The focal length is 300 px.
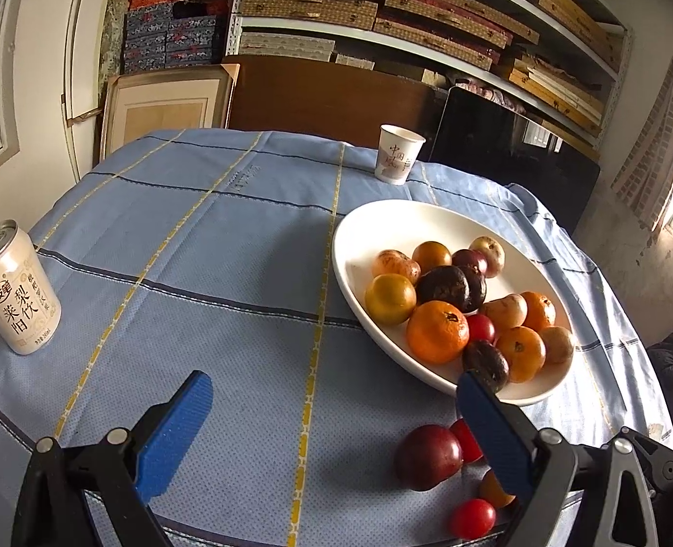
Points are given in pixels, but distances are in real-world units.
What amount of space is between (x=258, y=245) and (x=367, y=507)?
235 mm

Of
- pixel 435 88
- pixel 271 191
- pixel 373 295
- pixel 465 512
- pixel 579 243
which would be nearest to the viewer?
pixel 465 512

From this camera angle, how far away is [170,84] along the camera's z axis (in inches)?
36.61

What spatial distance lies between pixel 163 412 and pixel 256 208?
282mm

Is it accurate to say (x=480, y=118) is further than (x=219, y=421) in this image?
Yes

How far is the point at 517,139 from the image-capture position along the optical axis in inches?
41.25

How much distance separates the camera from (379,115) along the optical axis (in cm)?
111.2

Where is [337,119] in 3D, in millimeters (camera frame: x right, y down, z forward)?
(7, -637, 1127)

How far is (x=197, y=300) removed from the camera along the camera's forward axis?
0.705 ft

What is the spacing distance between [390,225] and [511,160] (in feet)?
3.834

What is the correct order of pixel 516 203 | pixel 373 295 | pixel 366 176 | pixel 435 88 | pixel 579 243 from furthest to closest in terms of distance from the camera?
pixel 579 243 > pixel 435 88 > pixel 516 203 > pixel 366 176 > pixel 373 295

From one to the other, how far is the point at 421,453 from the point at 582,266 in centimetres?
50.5

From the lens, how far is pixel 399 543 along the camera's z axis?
0.111 metres

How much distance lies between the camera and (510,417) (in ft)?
0.237

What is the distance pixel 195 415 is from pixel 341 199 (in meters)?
0.332

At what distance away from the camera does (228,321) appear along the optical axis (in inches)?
8.14

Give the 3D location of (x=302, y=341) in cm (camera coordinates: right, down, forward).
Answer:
(-2.4, 4.8, 20.8)

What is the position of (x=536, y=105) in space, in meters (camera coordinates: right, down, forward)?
(0.954, -0.821, 1.025)

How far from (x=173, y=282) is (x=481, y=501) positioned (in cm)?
27.2

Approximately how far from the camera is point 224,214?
0.306 metres

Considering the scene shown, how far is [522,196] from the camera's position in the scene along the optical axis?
0.581 metres

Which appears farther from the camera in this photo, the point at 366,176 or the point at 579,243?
the point at 579,243

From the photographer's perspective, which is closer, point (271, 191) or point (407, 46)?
point (271, 191)
